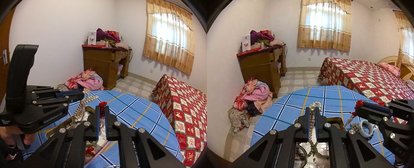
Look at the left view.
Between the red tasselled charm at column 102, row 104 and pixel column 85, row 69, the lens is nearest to the red tasselled charm at column 102, row 104.
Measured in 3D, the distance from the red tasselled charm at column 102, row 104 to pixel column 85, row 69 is 142.9 cm.
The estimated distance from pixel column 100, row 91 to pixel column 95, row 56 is 94.8 cm.
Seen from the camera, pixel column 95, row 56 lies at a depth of 121.9 cm.
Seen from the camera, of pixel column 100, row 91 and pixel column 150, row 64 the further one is pixel column 150, row 64.
